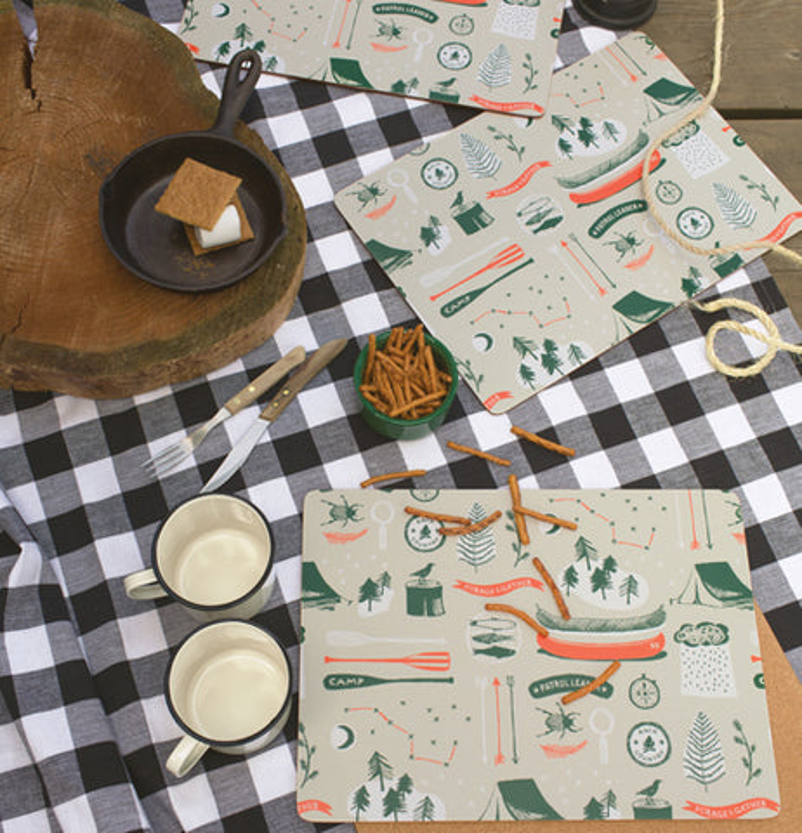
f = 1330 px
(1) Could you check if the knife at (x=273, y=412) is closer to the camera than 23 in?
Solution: No.
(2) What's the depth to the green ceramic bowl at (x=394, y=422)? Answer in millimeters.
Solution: 1144 mm.
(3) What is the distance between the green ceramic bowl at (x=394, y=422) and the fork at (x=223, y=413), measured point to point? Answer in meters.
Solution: 0.157 m.
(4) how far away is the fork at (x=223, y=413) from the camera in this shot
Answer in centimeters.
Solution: 118.2 cm.
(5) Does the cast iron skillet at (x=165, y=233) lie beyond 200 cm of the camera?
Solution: No.
